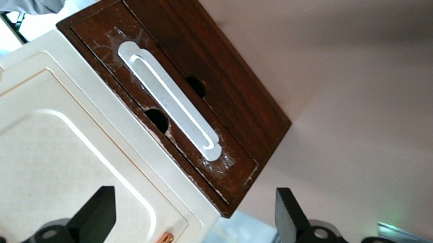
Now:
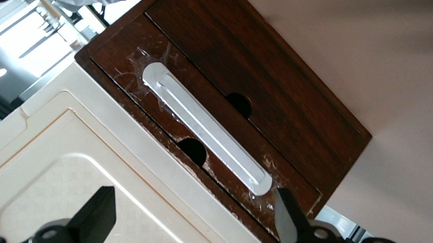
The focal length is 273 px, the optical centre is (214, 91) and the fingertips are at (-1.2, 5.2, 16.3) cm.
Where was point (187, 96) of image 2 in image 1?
[155, 73]
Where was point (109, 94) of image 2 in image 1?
[87, 62]
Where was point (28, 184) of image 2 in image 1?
out of view
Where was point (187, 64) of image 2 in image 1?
[156, 47]
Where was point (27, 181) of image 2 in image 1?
out of view
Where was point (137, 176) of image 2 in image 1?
[107, 137]
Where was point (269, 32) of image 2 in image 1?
[219, 34]
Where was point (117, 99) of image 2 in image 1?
[94, 67]
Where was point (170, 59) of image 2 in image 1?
[142, 41]
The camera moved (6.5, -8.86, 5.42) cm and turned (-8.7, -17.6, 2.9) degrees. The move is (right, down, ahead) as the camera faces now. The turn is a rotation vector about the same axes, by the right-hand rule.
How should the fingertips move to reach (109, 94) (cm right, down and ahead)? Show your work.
Match in image 1: (87, 62)
Lens distortion: small
Corrected for the turn = (87, 62) rotated by (8.7, 17.6, -2.9) degrees = (175, 27)
Shift in y = 27 - 94 = -67 px
Pixels from centre = 27 - 91 = -64 px
Depth = (focal length * move down - pixels from centre * move ahead) / shift = (273 * (-8.86) - (-64) * 5.42) / (-67) = (-2418.78 - (-346.88)) / (-67) = -2071.9 / (-67) = 30.9 cm
Right of the camera = (x - centre x) * depth / focal length = (109 - 214) * 30.9 / 273 = -11.9 cm
Down from the camera = (y - centre y) * depth / focal length = (94 - 91) * 30.9 / 273 = 0.3 cm
Offset = (right, down, depth) - fingertips = (-11.9, 0.3, 30.9) - (-1.2, 5.2, 16.3) = (-10.7, -4.9, 14.6) cm
Between the fingers? no
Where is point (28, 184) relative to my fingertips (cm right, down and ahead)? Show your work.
Match in image 1: out of view, so can't triangulate
Depth: about 27.8 cm
Right of the camera: about -19.1 cm
Down from the camera: about 9.6 cm
Offset = (right, down, depth) - fingertips = (-19.1, 9.6, 27.8) - (-1.2, 5.2, 16.3) = (-17.9, 4.4, 11.5) cm
Between the fingers? no
